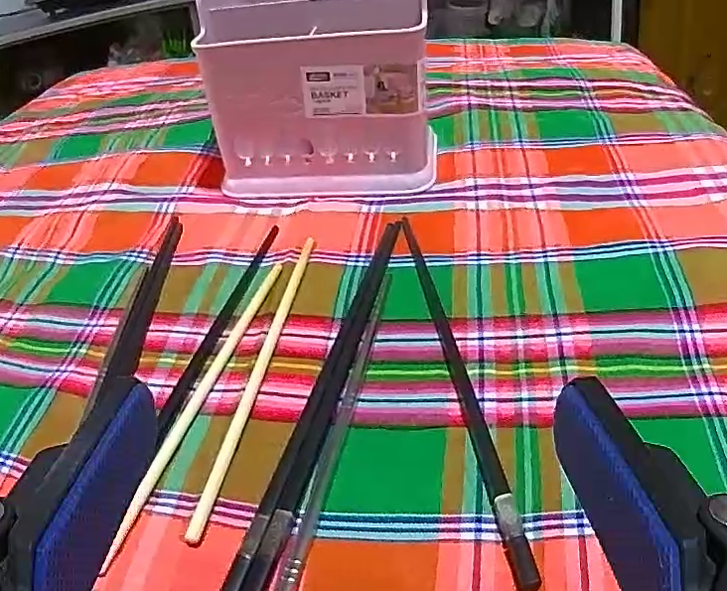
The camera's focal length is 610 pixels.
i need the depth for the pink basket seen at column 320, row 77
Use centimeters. It's about 35 centimeters away.
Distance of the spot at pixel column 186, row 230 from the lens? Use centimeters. Somewhere near 38 centimeters.
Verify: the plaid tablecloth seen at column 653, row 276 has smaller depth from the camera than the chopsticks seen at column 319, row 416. no
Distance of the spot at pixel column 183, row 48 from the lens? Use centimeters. Approximately 138 centimeters.
